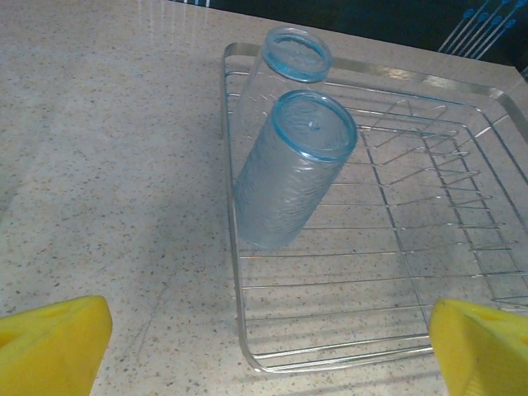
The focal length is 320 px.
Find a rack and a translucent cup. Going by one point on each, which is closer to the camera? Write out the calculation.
Rack: pixel (418, 223), depth ≈ 42.6 cm
Translucent cup: pixel (307, 139), depth ≈ 21.9 cm
Compare the depths: 21.9 < 42.6
Closer: translucent cup
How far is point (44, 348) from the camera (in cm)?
6.8
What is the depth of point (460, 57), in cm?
70.8
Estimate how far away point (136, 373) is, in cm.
26.2
